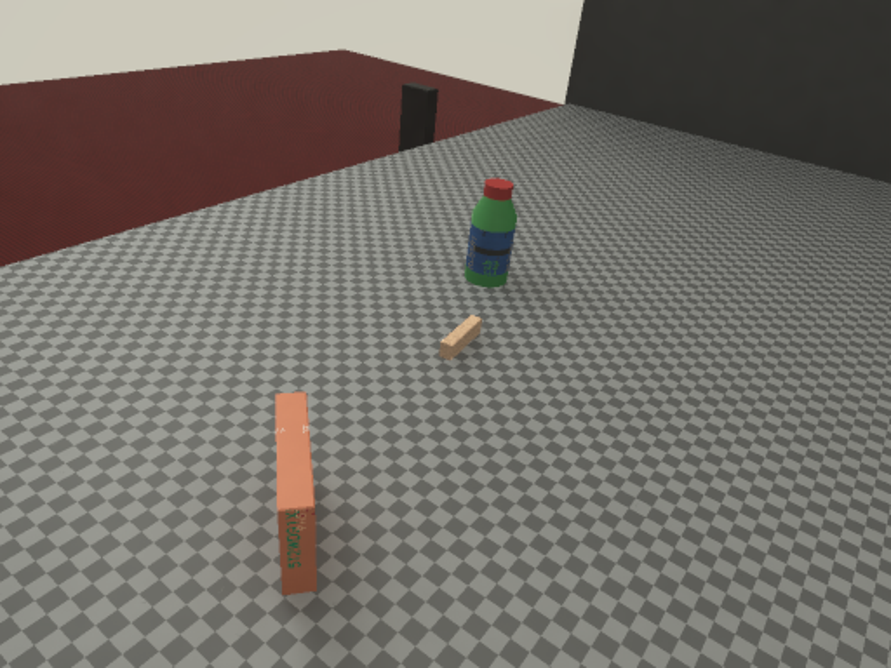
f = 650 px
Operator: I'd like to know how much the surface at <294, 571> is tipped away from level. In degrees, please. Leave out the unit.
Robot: 90
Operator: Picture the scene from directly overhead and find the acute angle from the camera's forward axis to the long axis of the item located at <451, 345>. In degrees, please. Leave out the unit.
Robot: 26
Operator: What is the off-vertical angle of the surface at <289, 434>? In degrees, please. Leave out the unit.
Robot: 90
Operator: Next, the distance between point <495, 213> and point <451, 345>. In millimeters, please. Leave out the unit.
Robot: 170
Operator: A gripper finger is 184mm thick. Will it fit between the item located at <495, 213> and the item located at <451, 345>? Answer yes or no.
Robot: no
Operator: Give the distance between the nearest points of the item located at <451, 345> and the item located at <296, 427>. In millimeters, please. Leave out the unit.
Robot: 179
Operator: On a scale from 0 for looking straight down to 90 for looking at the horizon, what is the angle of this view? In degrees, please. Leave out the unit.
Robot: 58
